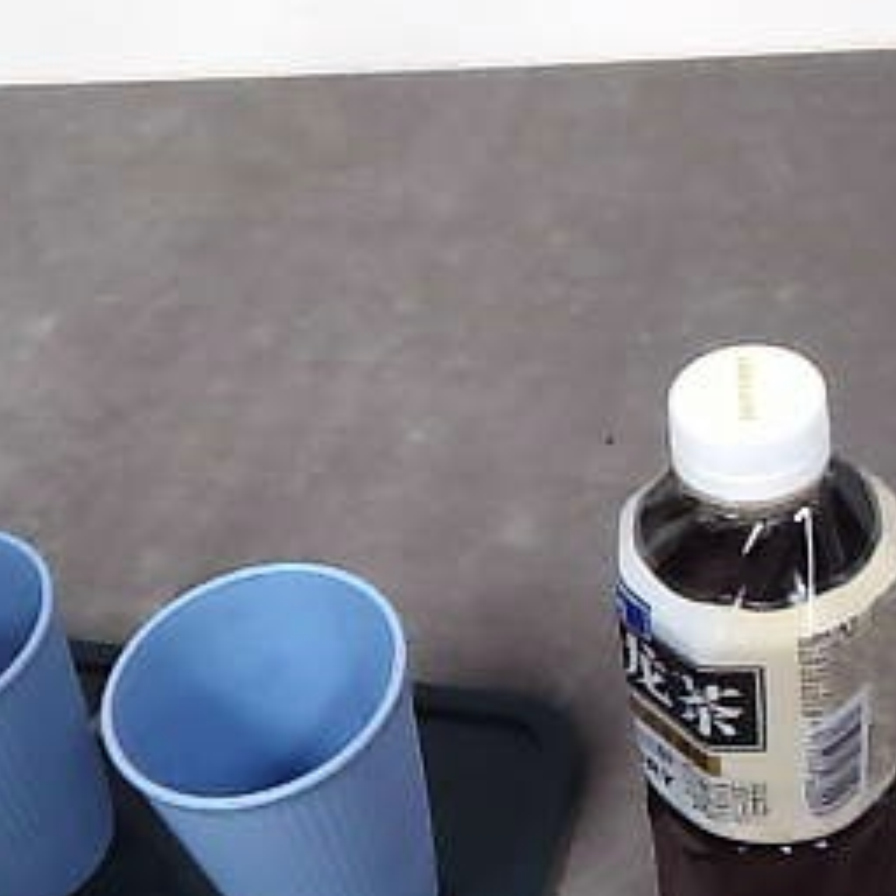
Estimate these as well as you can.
Query: how wide is the white cap located at (747, 411), more than 1 cm?
Result: Yes
Query: How far does the camera sit from the white cap located at (747, 411)? Tell me briefly.
Result: The range from the camera to the white cap located at (747, 411) is 30.6 cm.
